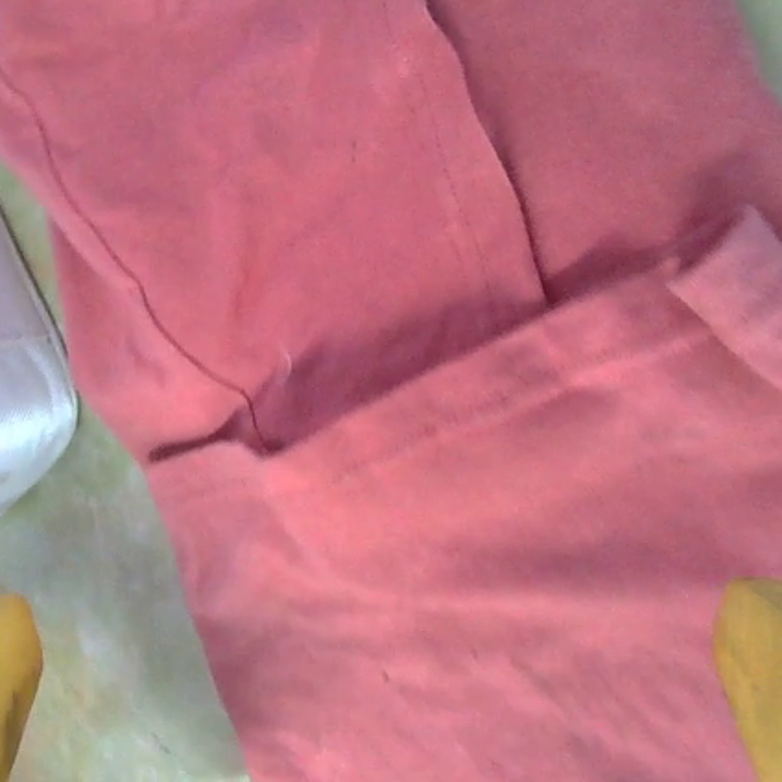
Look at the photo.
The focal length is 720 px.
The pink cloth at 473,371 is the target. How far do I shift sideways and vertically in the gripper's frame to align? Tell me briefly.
Shift 2.9cm to the right and 2.0cm down.
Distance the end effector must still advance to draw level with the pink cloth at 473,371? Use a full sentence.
In the gripper's forward direction, the gap from the tips to the pink cloth at 473,371 measures 11.0cm.
